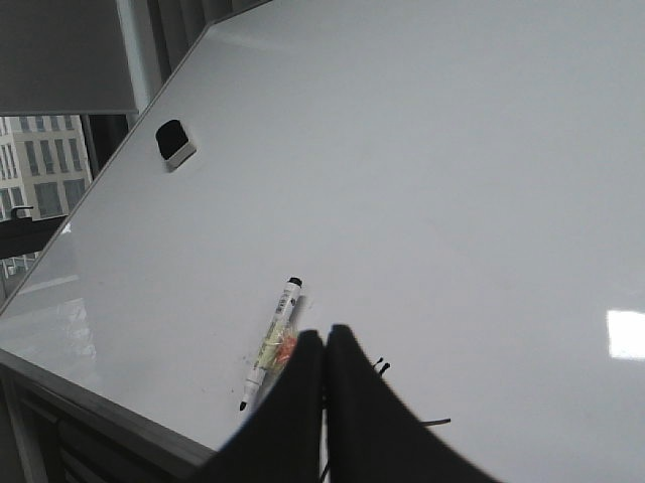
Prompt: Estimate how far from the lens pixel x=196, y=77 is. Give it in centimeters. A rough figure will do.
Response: 101 cm

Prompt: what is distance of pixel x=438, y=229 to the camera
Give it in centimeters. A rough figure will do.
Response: 45 cm

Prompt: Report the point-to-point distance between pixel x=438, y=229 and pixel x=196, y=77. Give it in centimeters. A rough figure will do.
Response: 74 cm

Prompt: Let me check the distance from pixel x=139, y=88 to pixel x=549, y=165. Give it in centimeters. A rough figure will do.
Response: 114 cm

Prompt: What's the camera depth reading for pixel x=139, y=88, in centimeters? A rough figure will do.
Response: 128 cm

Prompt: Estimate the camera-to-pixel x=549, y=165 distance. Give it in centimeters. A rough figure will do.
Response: 43 cm

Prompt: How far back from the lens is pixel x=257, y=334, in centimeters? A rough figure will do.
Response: 50 cm

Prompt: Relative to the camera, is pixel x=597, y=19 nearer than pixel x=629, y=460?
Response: No

